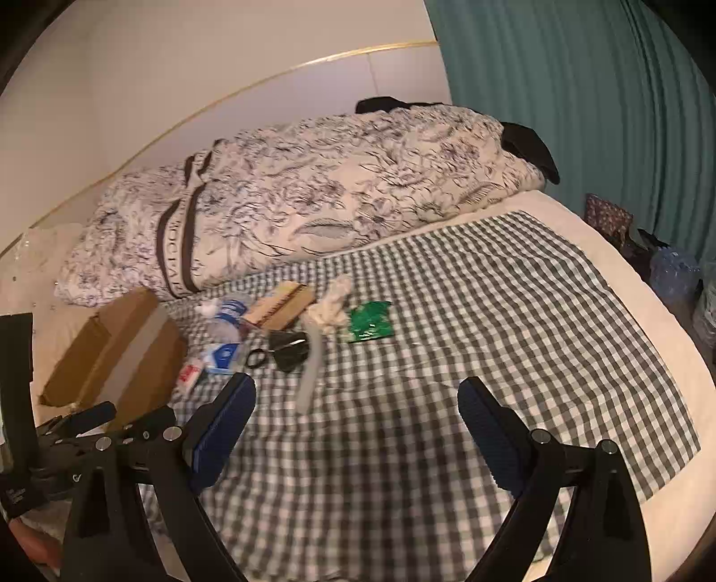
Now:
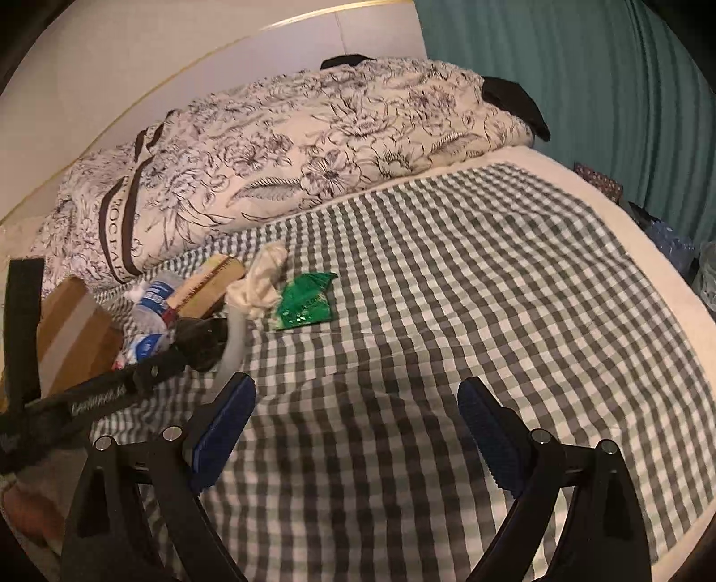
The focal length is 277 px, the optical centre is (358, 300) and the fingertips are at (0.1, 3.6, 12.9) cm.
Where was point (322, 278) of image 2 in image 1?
[382, 305]
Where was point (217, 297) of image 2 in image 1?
[292, 316]
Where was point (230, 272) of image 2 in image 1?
[305, 297]
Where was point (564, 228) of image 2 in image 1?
[560, 268]
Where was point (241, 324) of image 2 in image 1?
[318, 338]
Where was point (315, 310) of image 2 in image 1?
[380, 328]
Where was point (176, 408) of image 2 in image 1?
[261, 401]
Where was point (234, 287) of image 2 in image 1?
[312, 309]
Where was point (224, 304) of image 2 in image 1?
[298, 322]
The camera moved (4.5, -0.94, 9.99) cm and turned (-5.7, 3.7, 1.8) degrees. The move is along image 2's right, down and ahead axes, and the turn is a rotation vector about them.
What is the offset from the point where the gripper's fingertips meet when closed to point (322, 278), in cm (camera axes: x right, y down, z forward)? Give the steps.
In image 1: (382, 305)
Lens distortion: small
With the camera's turn undone = (382, 305) rotated by (5.7, -3.7, -1.8) degrees = (364, 277)
Shift in x = 364 - 322 = 42 px
Pixels from centre = 364 - 358 = 6 px
Depth = (focal length * move right - pixels from centre * move ahead) / shift = (277 * 4.5 - 6 * 9.99) / 42 = (1246.5 - 59.94) / 42 = 1186.56 / 42 = 28.3 cm
Right of the camera = (x - centre x) * depth / focal length = (322 - 358) * 28.3 / 277 = -3.7 cm
Down from the camera = (y - centre y) * depth / focal length = (278 - 300) * 28.3 / 277 = -2.2 cm
Offset = (right, down, depth) - fingertips = (-3.7, -2.2, 28.3) - (0.1, 3.6, 12.9) = (-3.8, -5.8, 15.4) cm
Between the fingers? no
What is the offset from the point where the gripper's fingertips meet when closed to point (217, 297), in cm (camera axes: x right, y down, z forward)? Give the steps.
In image 1: (292, 316)
Lens distortion: too large to triangulate
Depth ~ 30.6 cm
Right of the camera ~ -17.1 cm
Down from the camera ~ -0.4 cm
Offset = (right, down, depth) - fingertips = (-17.1, -0.4, 30.6) - (0.1, 3.6, 12.9) = (-17.2, -4.0, 17.7) cm
Between the fingers? no
